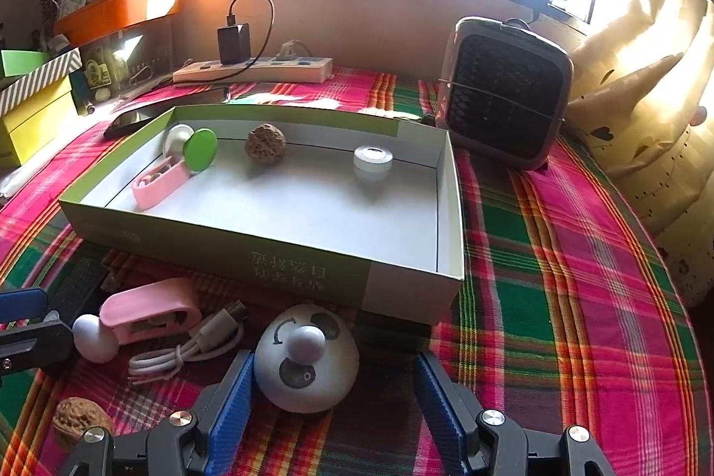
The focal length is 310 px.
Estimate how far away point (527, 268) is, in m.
0.17
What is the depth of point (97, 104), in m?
0.40
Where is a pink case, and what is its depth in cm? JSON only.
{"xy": [162, 309], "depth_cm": 11.7}
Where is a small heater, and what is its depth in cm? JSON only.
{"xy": [506, 80], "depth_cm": 19.3}
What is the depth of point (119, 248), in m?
0.16
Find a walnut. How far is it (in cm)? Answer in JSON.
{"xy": [266, 141], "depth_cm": 20.5}
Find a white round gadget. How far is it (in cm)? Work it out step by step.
Location: (305, 357)
Edge pixels: (264, 332), (350, 389)
Size in pixels = sqrt((350 - 264)^2 + (389 - 332)^2) = 103 px
Actual size: about 3.9 cm
Depth = focal length * actual size / size in pixels = 310 * 3.9 / 103 = 11.7 cm
